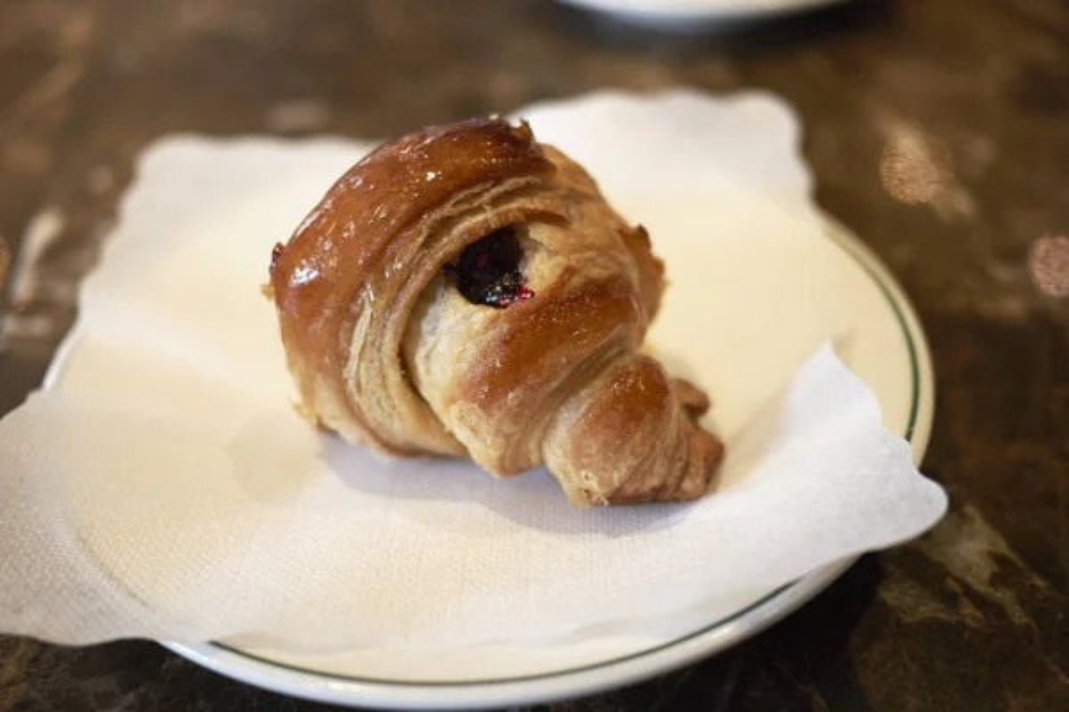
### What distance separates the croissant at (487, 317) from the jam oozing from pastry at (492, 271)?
It's about 1.6 cm.

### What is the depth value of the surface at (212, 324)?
Maybe 34.8 cm.

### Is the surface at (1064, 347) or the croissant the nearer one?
the croissant

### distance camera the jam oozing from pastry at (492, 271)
Roughly 29.4 cm from the viewpoint.

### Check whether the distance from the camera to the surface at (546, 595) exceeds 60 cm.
No.

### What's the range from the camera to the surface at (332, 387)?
That's 29.4 cm.

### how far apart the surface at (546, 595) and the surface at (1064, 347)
I'd say 16.6 cm.

